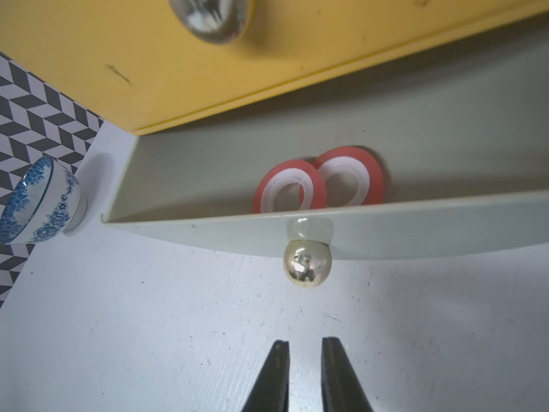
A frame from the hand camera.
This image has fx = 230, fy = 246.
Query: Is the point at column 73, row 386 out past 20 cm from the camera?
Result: yes
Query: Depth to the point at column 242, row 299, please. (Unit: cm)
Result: roughly 17.9 cm
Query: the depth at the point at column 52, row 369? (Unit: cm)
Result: roughly 26.6 cm
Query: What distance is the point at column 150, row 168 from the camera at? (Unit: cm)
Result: roughly 13.7 cm
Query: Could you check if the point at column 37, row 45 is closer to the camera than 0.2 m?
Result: yes
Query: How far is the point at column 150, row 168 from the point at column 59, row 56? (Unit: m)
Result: roughly 0.054 m
